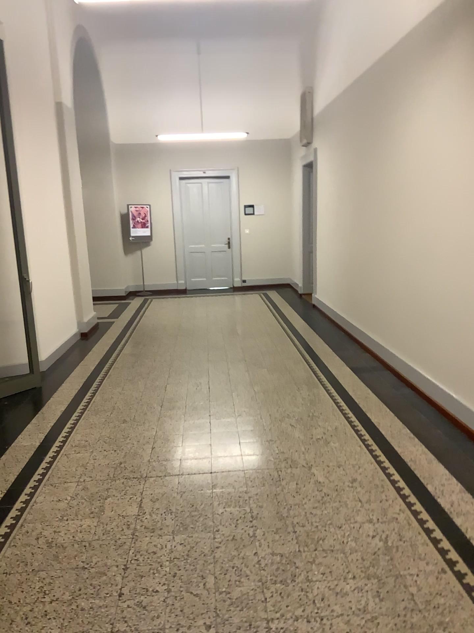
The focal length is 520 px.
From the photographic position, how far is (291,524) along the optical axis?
2.63 meters

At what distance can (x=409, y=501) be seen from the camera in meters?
2.78

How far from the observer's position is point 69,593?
7.23 feet

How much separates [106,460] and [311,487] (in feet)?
4.40

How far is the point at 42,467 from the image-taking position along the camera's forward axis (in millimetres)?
3348

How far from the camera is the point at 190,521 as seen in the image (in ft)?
8.80

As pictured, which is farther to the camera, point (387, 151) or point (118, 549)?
point (387, 151)

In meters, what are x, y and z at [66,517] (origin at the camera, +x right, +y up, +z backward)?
(-0.90, -1.10, -2.77)

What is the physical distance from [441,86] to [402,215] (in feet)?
3.65

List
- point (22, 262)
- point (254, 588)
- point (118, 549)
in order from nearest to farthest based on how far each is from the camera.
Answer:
1. point (254, 588)
2. point (118, 549)
3. point (22, 262)

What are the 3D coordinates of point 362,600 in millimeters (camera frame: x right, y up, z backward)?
(510, -1169, -2102)

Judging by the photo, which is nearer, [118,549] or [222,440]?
[118,549]

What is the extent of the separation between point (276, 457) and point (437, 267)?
1938mm

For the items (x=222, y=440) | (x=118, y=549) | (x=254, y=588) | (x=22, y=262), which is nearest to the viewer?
(x=254, y=588)

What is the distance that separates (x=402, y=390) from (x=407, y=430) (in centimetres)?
79

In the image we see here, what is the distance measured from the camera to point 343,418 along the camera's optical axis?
13.0 ft

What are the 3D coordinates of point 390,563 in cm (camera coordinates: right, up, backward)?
(68, -113, -232)

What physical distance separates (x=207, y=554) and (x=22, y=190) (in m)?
3.61

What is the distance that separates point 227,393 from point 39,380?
1.83m

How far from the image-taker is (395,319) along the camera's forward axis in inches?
189

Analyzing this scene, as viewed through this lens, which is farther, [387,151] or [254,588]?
[387,151]

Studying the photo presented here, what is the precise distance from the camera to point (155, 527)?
2.65 m

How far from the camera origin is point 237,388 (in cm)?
468
